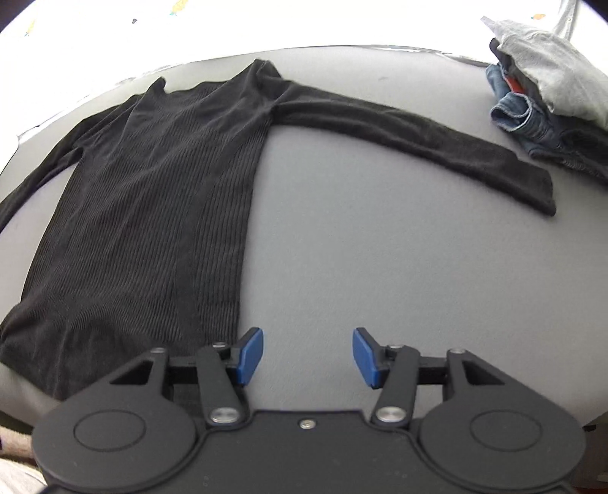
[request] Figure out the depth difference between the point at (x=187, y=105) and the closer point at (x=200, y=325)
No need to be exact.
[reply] 167 millimeters
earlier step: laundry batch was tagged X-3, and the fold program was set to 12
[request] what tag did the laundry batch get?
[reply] the laundry batch was tagged X-3.
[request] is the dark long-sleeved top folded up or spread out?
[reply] spread out flat
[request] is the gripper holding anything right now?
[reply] no, there's nothing between its blue-tipped fingers.
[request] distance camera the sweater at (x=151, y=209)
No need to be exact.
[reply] 260 millimeters
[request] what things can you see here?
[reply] a dark ribbed long-sleeved top, a pile of clothes with some denim in it, a grey surface, a white background with a few coloured spots, and the gripper.
